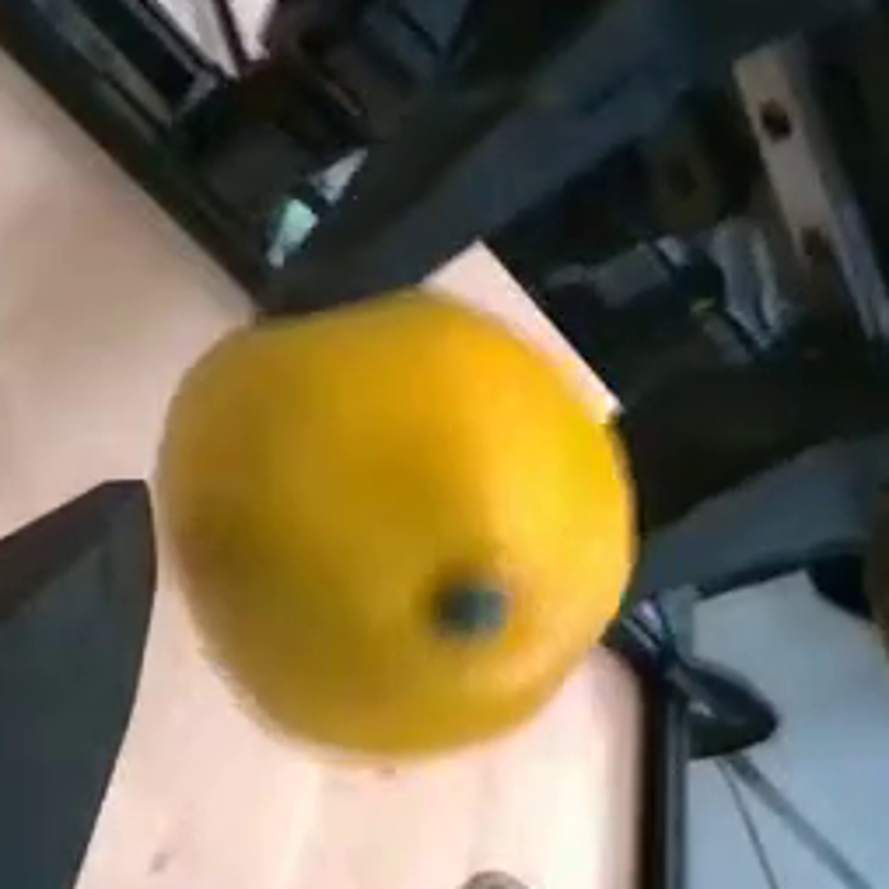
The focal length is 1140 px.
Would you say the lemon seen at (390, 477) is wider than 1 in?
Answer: yes
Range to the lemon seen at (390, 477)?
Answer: 104 mm
